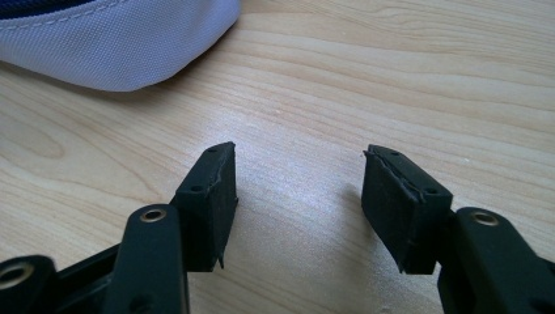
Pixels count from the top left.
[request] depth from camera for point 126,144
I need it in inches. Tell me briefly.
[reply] Somewhere near 4.7 inches.
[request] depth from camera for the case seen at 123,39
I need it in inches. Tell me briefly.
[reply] Somewhere near 4.1 inches.
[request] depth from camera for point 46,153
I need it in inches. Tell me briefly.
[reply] Somewhere near 4.6 inches.
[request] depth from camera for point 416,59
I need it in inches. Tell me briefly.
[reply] Somewhere near 5.9 inches.
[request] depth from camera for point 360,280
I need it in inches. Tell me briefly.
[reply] Somewhere near 3.8 inches.
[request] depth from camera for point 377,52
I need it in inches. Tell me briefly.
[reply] Somewhere near 6.0 inches.
